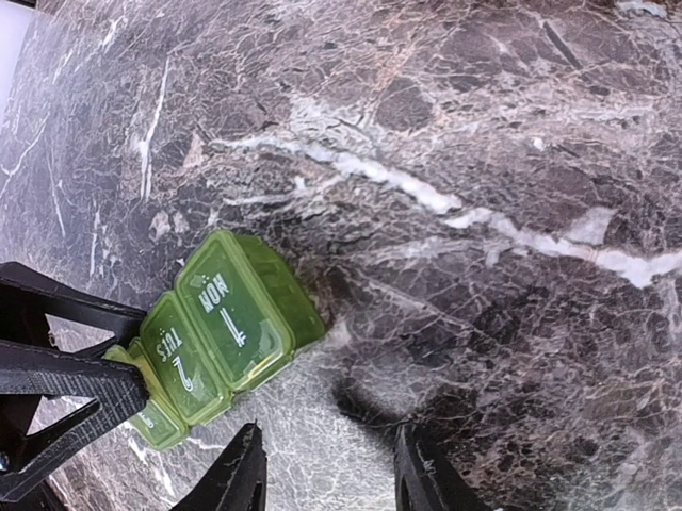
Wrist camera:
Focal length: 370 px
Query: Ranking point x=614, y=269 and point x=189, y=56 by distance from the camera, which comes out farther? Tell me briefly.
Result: Point x=189, y=56, by depth.
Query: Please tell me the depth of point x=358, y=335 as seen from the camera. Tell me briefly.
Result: Around 10.3 cm.
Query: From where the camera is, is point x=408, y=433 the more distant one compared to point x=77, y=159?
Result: Nope
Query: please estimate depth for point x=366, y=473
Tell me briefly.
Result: Maybe 10.2 cm.
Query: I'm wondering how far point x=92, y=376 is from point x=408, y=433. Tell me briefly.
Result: 9.4 cm
